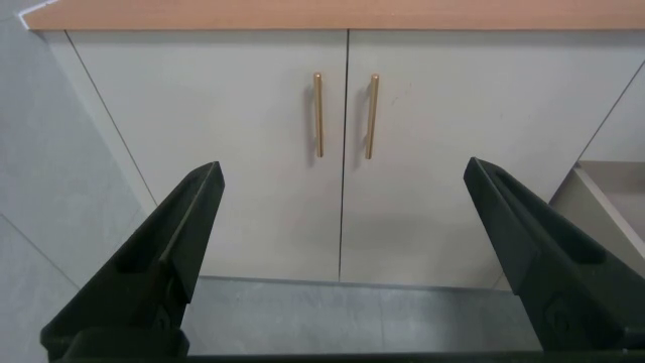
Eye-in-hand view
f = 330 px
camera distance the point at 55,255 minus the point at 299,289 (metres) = -0.46
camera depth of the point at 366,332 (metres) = 0.87
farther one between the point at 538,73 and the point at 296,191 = point at 296,191
